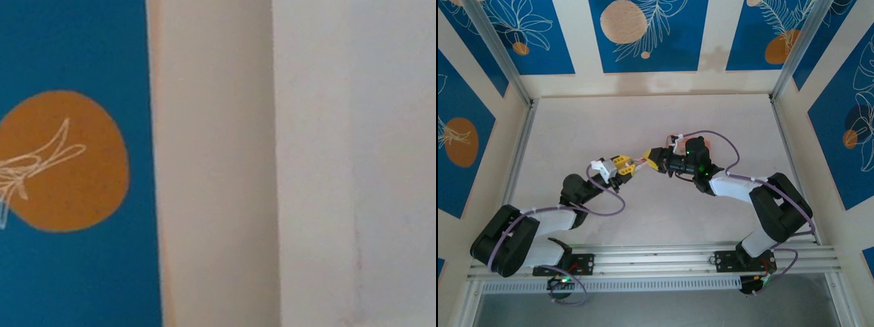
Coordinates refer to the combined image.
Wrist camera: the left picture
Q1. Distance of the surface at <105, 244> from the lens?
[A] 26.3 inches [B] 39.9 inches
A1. A

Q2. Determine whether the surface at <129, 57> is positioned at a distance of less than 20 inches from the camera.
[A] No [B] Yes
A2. A

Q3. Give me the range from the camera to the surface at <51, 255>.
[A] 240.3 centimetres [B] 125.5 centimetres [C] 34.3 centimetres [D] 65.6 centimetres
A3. D

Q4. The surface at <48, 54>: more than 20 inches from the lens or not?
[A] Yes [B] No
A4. A

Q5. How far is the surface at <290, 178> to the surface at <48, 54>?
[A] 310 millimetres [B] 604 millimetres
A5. A

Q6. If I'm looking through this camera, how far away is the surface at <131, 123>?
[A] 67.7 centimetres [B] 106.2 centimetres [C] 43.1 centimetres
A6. A

